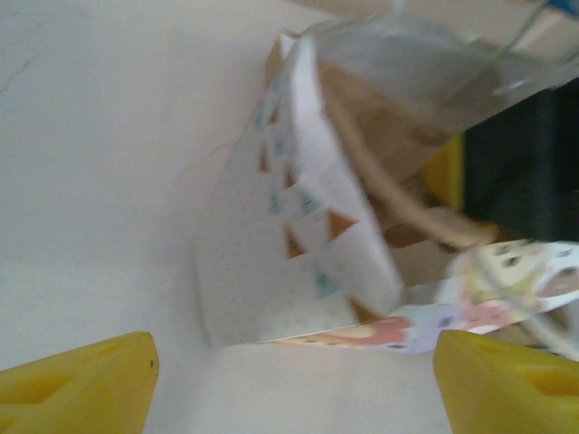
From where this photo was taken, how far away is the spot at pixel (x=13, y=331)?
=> roughly 11.0 inches
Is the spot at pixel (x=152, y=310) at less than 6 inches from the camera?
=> no
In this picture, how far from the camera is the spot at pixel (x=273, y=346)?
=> roughly 13.9 inches
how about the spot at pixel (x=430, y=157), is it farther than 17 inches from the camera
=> no
